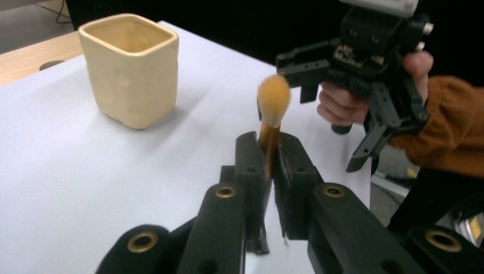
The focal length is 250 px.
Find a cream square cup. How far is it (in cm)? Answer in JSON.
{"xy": [130, 46], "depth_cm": 32.1}
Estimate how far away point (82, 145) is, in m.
0.284
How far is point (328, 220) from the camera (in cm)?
6.1
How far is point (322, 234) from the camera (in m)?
0.069
